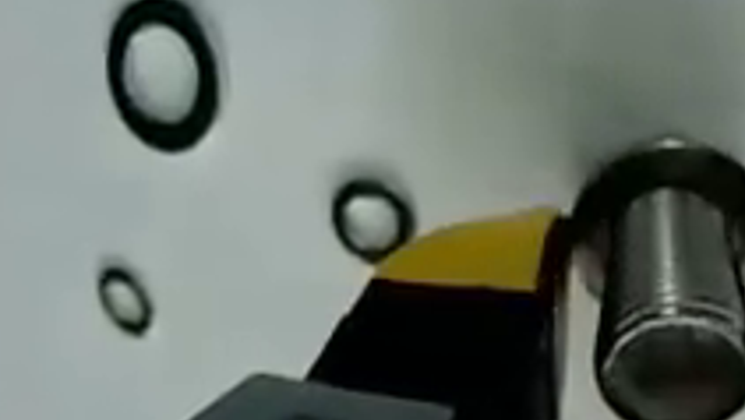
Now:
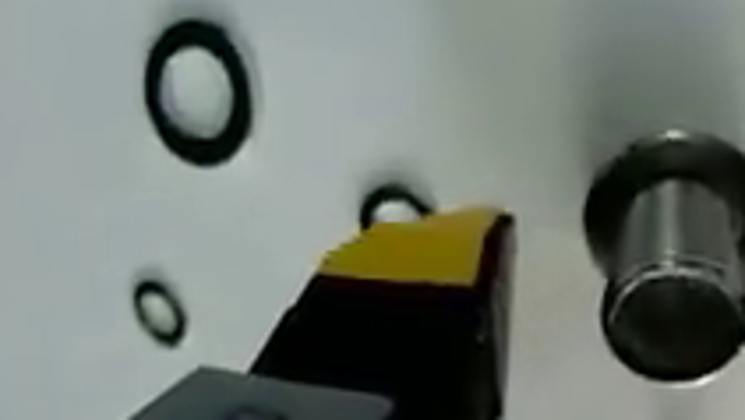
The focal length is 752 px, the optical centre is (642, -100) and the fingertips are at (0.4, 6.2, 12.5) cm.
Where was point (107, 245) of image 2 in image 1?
[73, 229]
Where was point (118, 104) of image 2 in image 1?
[83, 83]
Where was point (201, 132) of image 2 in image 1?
[165, 116]
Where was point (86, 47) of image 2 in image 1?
[53, 23]
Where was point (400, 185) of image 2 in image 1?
[375, 180]
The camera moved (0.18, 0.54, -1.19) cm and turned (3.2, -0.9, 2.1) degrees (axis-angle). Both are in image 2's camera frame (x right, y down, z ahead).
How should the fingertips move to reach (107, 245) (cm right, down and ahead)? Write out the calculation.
Same point in image 1: (73, 229)
Lens distortion: too large to triangulate
Depth by eye ≈ 14.7 cm
Right of the camera ≈ -14.3 cm
Down from the camera ≈ 9.2 cm
From the fingertips = (right, down, depth) − fingertips = (-14.3, 9.2, 14.7) − (0.4, 6.2, 12.5) = (-14.7, 3.0, 2.2) cm
If I closed now, would that point be between the fingertips? no
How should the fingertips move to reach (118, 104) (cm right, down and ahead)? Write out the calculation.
Same point in image 1: (83, 83)
Lens distortion: too large to triangulate
Depth by eye ≈ 15.4 cm
Right of the camera ≈ -13.5 cm
Down from the camera ≈ 5.3 cm
From the fingertips = (right, down, depth) − fingertips = (-13.5, 5.3, 15.4) − (0.4, 6.2, 12.5) = (-13.9, -0.9, 2.9) cm
If I closed now, would that point be between the fingertips? no
